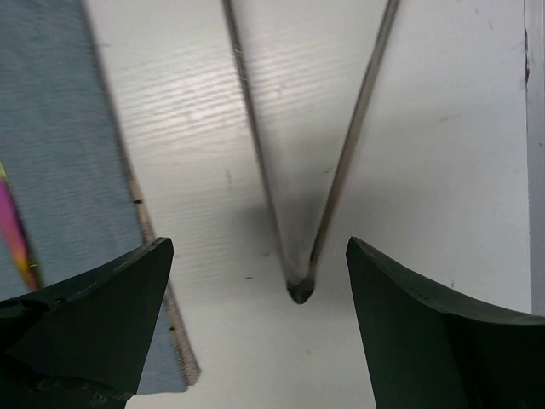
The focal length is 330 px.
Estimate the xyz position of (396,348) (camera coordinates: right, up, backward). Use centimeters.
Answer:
(3.5, -3.9, -9.3)

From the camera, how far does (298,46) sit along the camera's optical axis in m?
0.19

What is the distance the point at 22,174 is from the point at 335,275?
0.22 m

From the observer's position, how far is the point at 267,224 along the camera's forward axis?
223mm

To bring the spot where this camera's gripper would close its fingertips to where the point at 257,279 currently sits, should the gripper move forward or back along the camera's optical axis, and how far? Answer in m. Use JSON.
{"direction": "forward", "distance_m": 0.084}

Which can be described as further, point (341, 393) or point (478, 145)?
point (341, 393)

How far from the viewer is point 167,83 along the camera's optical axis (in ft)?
0.66

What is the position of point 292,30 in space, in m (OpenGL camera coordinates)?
(0.011, 0.104, -0.191)

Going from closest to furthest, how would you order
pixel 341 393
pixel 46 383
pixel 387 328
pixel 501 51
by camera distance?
pixel 46 383 → pixel 387 328 → pixel 501 51 → pixel 341 393

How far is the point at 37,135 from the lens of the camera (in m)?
0.21

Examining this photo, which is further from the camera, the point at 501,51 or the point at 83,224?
the point at 83,224

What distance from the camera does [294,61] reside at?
0.20 m

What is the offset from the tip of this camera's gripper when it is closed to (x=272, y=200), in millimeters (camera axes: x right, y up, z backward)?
(6, 22, -69)

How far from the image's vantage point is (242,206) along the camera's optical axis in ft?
0.72

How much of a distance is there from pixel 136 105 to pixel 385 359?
191 mm

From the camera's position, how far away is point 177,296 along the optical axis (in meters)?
0.24

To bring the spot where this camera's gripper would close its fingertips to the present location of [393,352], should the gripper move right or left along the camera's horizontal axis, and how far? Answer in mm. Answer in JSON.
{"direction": "right", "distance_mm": 41}

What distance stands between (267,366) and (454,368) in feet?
0.69

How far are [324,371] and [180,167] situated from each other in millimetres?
183

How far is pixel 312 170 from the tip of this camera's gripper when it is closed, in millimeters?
82

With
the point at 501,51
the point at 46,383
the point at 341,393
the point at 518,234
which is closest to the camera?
the point at 46,383

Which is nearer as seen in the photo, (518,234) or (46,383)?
(46,383)

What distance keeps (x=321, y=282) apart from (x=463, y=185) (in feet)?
0.37

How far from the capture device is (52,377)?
71 mm

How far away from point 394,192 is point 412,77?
0.230ft

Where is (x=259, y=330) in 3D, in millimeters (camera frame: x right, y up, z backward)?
(-10, -88, -244)

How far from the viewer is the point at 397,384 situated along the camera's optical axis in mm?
92
